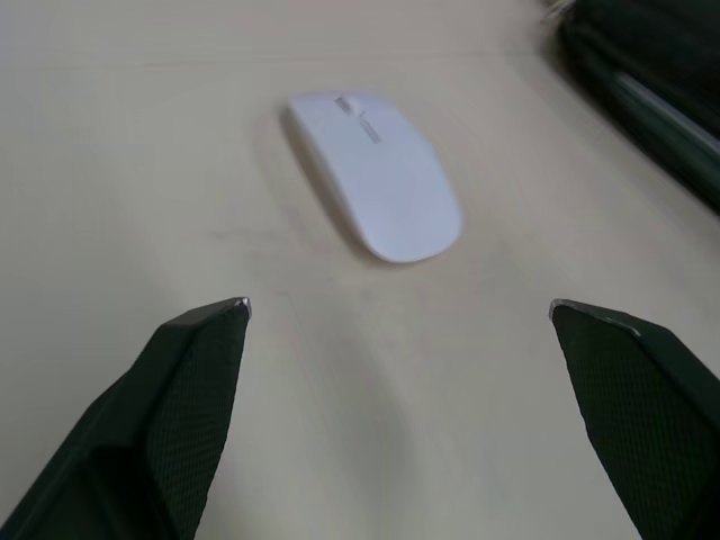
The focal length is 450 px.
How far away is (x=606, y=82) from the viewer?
32.5 centimetres

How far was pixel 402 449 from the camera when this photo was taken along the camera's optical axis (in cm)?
14.4

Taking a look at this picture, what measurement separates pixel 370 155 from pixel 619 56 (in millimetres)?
228

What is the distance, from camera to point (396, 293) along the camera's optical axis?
0.19 metres

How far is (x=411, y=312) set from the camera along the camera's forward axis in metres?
0.18

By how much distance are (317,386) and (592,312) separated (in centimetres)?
9.3

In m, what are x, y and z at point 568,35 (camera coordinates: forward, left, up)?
(0.343, -0.163, 0.183)

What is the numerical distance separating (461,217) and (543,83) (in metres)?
0.18

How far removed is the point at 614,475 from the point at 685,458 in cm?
1.8

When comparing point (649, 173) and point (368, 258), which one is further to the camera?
point (649, 173)

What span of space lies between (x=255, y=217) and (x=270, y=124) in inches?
2.55

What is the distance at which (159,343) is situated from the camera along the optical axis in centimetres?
7.0

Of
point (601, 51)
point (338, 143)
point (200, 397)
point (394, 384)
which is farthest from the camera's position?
point (601, 51)

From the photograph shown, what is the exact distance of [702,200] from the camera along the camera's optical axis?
0.30m

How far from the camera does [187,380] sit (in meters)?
0.07

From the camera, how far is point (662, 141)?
12.21 inches

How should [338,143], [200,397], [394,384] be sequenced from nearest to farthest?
[200,397]
[394,384]
[338,143]

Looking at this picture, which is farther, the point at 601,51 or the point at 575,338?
the point at 601,51

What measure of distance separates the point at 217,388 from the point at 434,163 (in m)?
0.18

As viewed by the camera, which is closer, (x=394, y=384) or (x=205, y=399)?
(x=205, y=399)

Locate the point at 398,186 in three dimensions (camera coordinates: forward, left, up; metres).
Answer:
(0.214, -0.018, 0.040)

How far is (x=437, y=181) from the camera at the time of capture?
223 mm

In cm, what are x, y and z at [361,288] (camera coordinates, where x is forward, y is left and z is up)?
(18.5, 0.0, -0.8)
